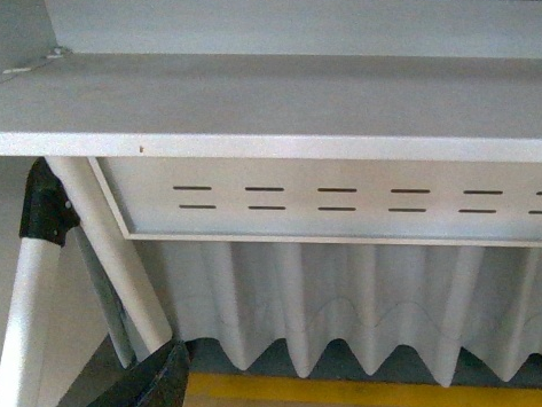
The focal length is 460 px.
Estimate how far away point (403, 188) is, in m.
0.569
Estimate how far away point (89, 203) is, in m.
0.529
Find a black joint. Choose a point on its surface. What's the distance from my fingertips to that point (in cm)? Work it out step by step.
Where the fingertips would meet: pixel (364, 342), depth ≈ 10.2 cm
Black joint: pixel (50, 217), depth ≈ 48.8 cm
Forward = object depth - fingertip depth = 48.8 - 10.2 = 38.6 cm
Right of the fingertips ≈ -30.2 cm
Down from the fingertips ≈ -5.3 cm
Distance = sqrt(forward^2 + right^2 + down^2) = sqrt(38.6^2 + (-30.2)^2 + (-5.3)^2) = 49.3 cm
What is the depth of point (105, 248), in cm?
57.7
